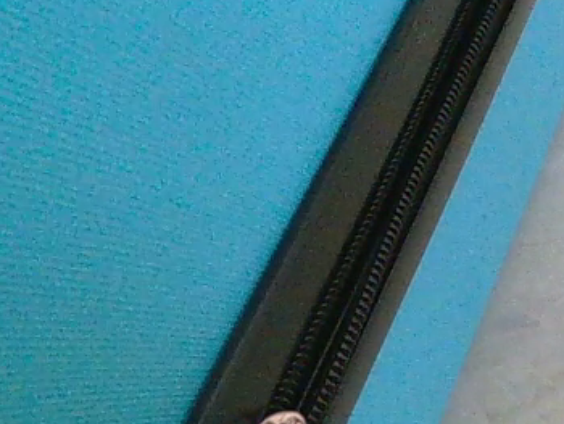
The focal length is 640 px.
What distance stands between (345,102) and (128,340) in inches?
2.24

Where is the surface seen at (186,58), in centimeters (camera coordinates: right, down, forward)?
(-1.3, -2.1, 8.9)

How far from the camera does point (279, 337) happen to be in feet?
0.341

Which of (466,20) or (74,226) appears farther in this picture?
(466,20)

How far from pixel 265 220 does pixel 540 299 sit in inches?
5.63

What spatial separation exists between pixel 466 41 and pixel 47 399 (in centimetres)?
11.1

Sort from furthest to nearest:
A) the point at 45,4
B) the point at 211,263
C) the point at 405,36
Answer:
the point at 405,36
the point at 211,263
the point at 45,4

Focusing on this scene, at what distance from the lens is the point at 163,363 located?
91 millimetres

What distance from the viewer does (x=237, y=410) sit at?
0.324 feet

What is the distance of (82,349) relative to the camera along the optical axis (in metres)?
0.082

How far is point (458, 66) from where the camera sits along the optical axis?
0.450 feet

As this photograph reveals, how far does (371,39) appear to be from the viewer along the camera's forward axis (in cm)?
11.9

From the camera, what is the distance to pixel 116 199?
84mm

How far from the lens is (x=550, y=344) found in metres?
0.200

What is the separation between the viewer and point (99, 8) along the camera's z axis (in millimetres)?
79

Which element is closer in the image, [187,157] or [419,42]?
[187,157]

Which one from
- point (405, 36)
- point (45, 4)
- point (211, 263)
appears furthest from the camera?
point (405, 36)

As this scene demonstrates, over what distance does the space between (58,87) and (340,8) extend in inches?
2.12

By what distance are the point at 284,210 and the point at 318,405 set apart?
35 mm

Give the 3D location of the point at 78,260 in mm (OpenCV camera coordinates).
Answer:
(-26, 6, 81)

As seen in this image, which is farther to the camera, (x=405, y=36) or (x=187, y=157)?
(x=405, y=36)

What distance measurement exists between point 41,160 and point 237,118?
0.031 metres

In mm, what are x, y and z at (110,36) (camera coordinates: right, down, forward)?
(-21, -22, 81)
